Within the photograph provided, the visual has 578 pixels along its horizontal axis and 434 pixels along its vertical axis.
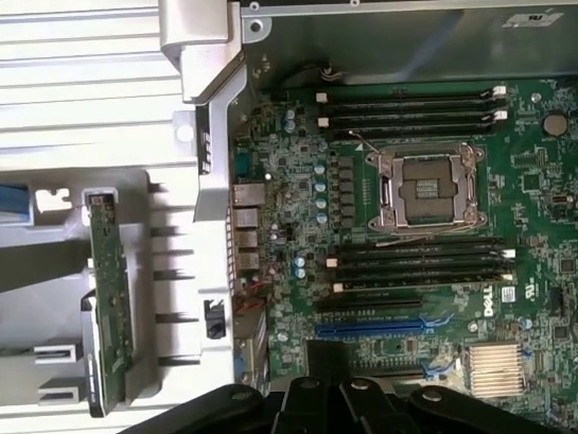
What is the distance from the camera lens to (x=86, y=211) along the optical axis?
0.298m

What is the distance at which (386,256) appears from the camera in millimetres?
353

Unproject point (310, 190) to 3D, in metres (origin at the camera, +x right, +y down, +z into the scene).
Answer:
(0.018, -0.022, 0.355)

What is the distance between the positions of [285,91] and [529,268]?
259 millimetres

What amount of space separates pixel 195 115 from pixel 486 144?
0.835 feet

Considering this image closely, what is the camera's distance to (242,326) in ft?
0.878

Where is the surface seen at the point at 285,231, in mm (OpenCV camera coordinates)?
(-3, 12, 348)

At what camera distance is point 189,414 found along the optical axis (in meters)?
0.097

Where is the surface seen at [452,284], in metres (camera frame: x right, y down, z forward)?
(0.138, 0.058, 0.351)

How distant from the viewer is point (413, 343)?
0.356m

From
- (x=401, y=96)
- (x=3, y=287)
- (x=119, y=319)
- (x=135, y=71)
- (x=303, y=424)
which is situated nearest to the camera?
(x=303, y=424)

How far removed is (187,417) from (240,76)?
0.573ft

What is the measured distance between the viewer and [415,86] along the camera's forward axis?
13.94 inches

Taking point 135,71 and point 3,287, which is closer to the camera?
point 3,287

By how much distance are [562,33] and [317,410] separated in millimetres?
289

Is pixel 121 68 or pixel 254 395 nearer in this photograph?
pixel 254 395

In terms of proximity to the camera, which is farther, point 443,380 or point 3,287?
point 443,380

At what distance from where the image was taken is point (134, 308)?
1.226ft

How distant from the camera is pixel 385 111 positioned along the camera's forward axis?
35.3cm

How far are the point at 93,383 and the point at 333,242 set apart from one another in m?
0.211

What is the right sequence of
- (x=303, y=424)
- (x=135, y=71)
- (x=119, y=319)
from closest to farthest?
(x=303, y=424) < (x=119, y=319) < (x=135, y=71)

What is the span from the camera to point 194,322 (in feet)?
1.238

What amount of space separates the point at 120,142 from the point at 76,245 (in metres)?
0.099
